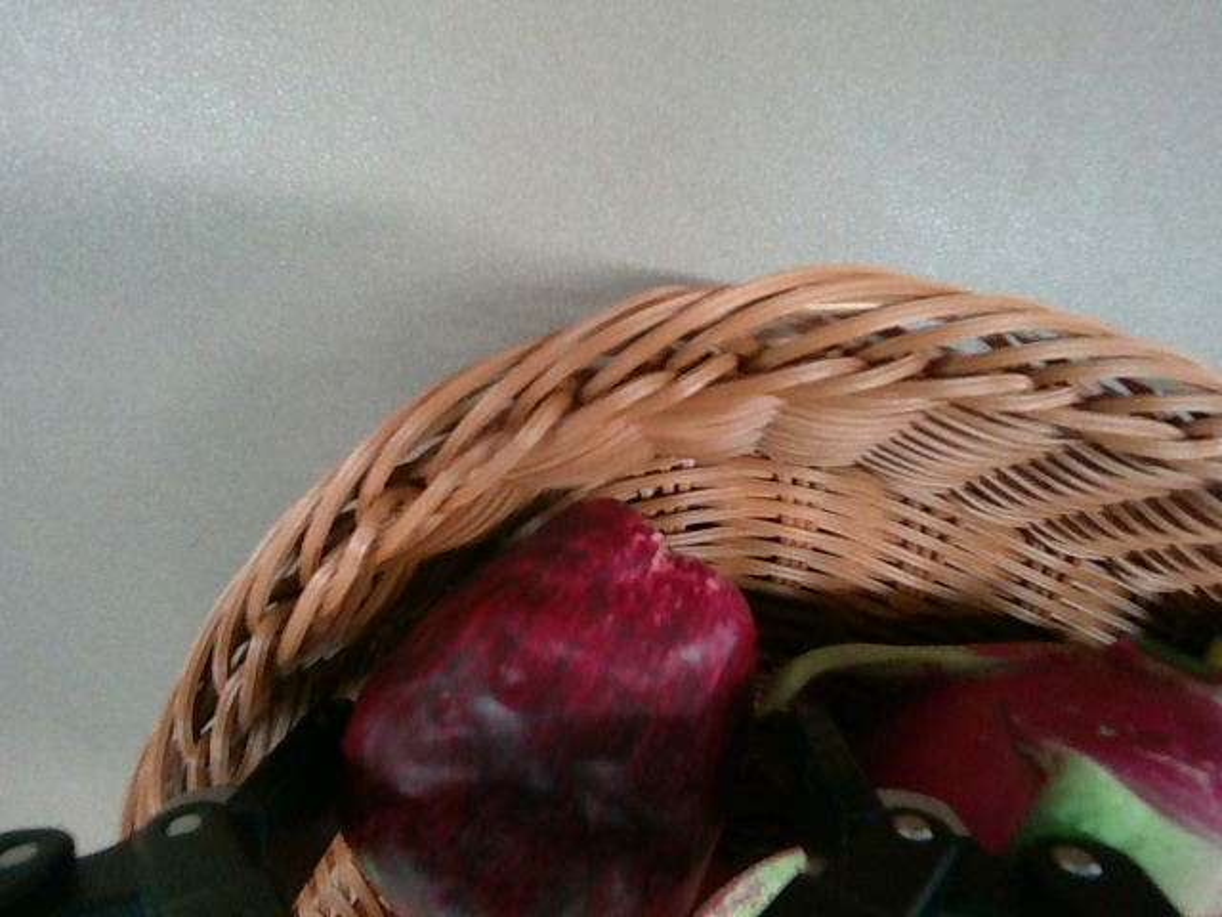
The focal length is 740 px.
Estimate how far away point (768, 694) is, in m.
0.156
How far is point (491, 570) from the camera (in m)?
0.135
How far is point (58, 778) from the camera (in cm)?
19.4
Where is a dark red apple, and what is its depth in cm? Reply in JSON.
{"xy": [554, 725], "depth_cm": 11.9}
